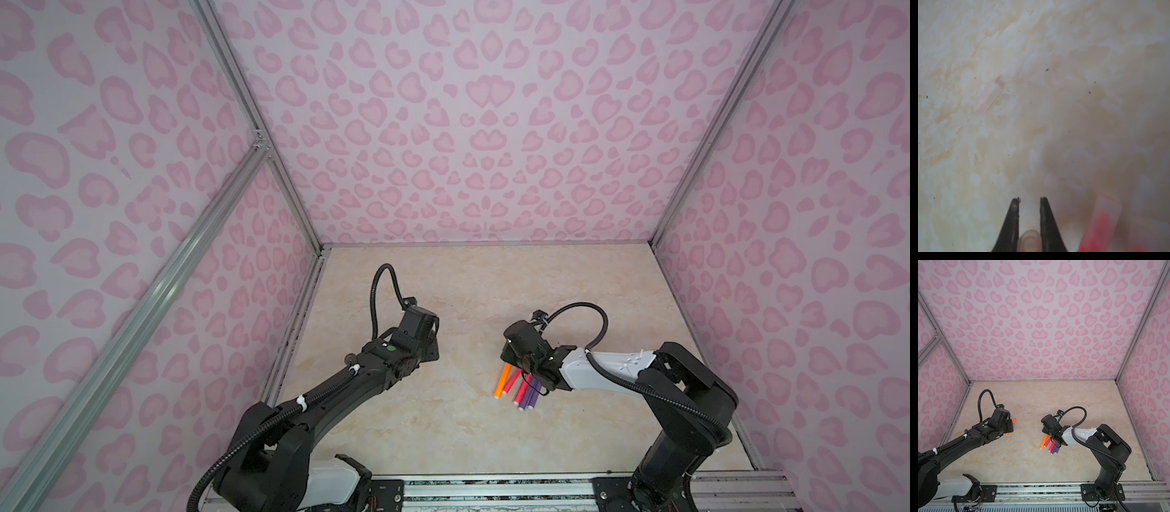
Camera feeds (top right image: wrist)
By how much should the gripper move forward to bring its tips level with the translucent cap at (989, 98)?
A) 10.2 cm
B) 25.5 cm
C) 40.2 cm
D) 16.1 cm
A
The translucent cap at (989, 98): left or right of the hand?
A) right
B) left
B
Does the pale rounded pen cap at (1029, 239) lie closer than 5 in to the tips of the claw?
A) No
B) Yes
B
